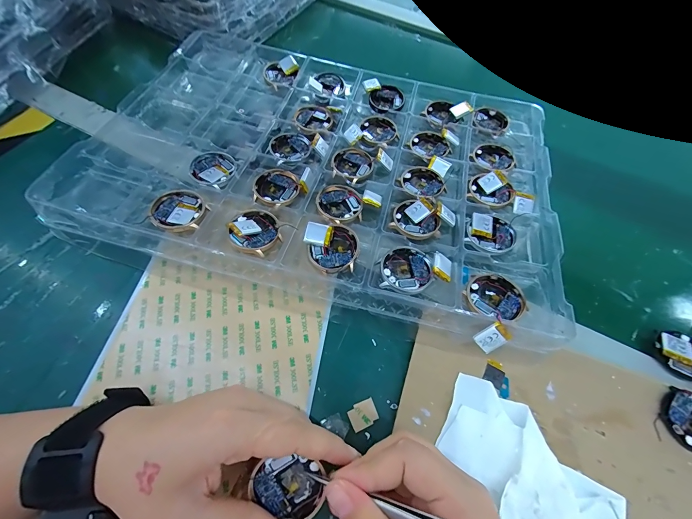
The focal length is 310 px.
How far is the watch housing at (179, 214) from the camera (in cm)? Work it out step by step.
Edges: (150, 209), (209, 209)
Physical span ≈ 5.2 cm
Span in pixels = 209 - 150 = 59 px
Depth = focal length * physical span / span in pixels = 310 * 5.2 / 59 = 27.3 cm
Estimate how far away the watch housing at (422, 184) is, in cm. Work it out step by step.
Edges: (399, 182), (444, 182)
Physical span ≈ 4.6 cm
Span in pixels = 444 - 399 = 45 px
Depth = focal length * physical span / span in pixels = 310 * 4.6 / 45 = 31.7 cm
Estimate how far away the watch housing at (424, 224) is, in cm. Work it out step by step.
Edges: (389, 224), (440, 223)
Physical span ≈ 4.9 cm
Span in pixels = sqrt((440 - 389)^2 + (224 - 223)^2) = 51 px
Depth = focal length * physical span / span in pixels = 310 * 4.9 / 51 = 29.8 cm
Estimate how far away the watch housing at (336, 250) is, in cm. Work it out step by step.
Edges: (308, 249), (359, 249)
Physical span ≈ 4.3 cm
Span in pixels = 359 - 308 = 51 px
Depth = focal length * physical span / span in pixels = 310 * 4.3 / 51 = 26.1 cm
